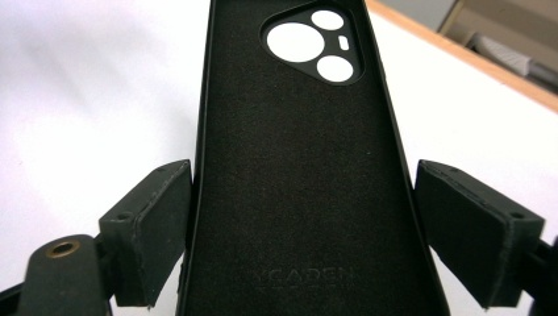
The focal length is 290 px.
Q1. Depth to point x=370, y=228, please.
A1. Approximately 8 centimetres.

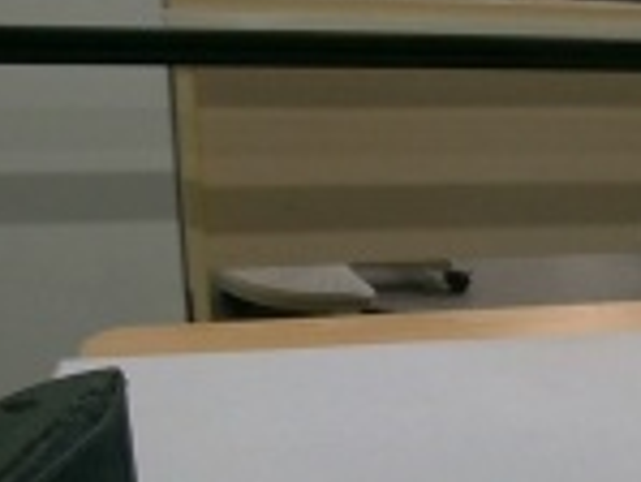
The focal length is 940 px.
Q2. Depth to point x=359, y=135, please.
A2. Approximately 152 centimetres.

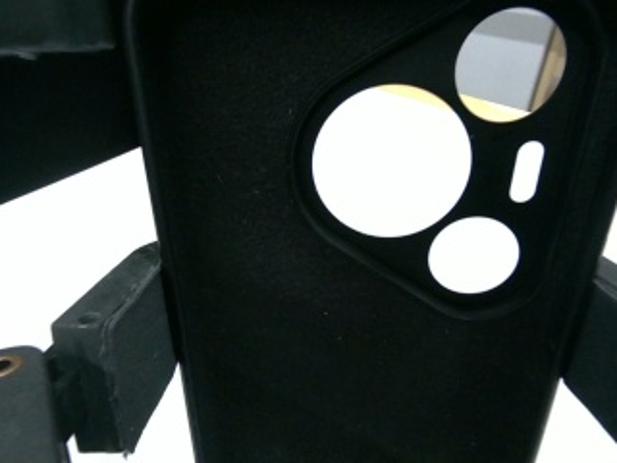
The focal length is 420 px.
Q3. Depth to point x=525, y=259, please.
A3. Approximately 7 centimetres.

